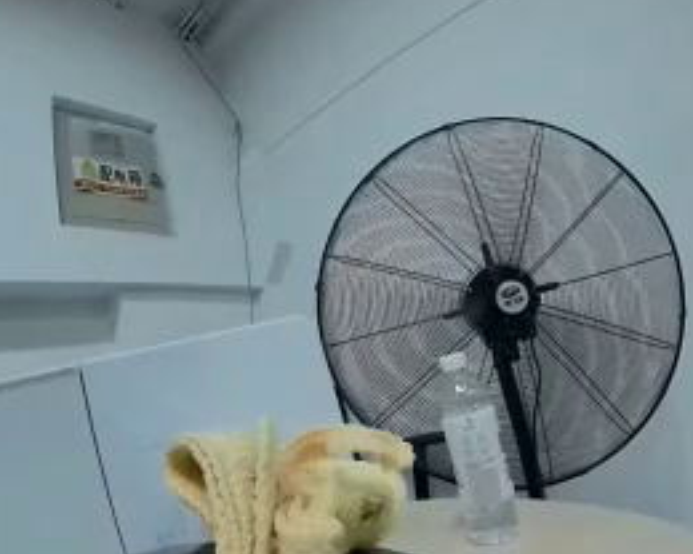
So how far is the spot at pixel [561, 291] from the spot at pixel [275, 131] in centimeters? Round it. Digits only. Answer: 145
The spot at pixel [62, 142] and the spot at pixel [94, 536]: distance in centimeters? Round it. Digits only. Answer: 153
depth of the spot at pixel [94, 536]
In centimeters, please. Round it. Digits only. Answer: 10
